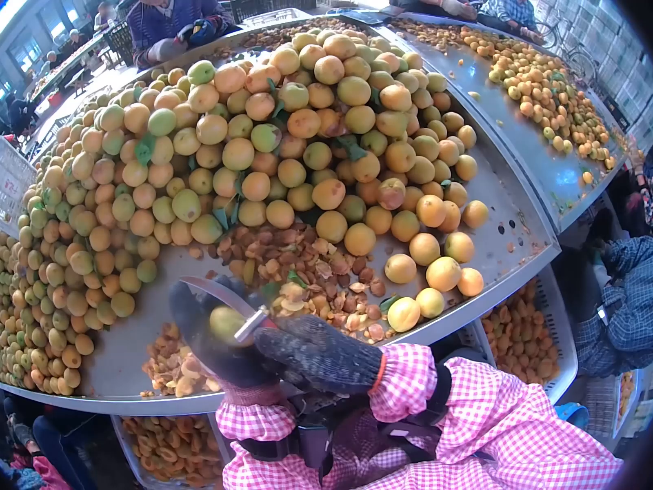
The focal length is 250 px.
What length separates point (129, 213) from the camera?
332mm

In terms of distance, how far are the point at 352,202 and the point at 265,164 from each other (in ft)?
0.494

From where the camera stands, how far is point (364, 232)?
0.368m

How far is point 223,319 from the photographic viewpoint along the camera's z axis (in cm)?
20.5

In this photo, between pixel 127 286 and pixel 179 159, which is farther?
pixel 179 159

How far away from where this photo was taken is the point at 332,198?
0.370 m

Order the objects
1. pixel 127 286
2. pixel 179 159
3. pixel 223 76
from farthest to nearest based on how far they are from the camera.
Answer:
pixel 179 159, pixel 127 286, pixel 223 76

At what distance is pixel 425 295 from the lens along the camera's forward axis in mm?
343

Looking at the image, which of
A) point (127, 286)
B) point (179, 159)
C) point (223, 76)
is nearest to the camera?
point (223, 76)

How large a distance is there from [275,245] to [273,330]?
0.206 metres

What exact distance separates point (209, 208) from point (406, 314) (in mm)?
357

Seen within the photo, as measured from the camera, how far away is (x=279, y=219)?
1.270 feet

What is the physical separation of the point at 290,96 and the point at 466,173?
0.356 meters

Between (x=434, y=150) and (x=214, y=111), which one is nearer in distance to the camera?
(x=214, y=111)

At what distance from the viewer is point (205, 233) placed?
37.8 centimetres

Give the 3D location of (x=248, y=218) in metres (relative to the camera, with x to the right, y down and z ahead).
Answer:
(-0.125, -0.042, 0.393)

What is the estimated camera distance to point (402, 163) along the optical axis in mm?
374

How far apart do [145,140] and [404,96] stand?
1.381 ft

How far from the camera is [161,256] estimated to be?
39.9 cm

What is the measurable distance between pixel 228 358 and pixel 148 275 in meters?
0.292

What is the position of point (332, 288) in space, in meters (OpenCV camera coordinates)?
(0.009, 0.063, 0.362)

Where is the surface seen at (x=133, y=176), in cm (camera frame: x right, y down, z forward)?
(-31.1, -11.1, 30.8)
